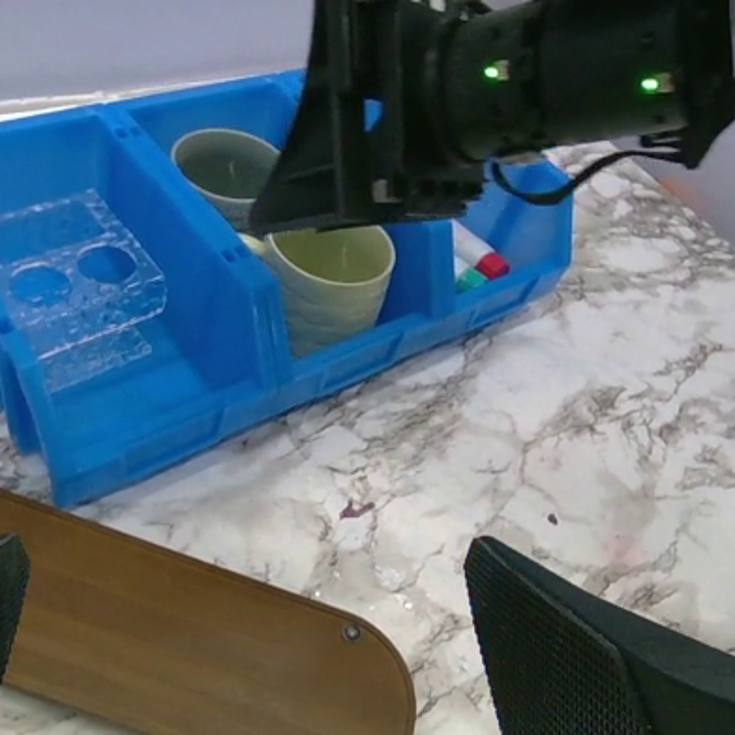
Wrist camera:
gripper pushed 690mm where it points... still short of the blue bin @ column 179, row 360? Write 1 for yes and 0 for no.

0

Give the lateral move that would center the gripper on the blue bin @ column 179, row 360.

2.6in to the left.

